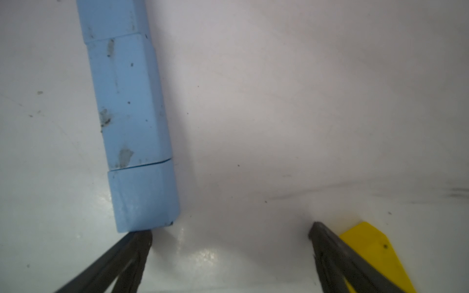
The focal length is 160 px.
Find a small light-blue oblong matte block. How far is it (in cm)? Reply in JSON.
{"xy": [144, 193], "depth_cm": 8.4}
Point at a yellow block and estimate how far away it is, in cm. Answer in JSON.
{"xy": [370, 243], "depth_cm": 8.8}
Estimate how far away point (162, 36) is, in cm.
9.2
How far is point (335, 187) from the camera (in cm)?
9.8
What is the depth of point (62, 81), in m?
0.094
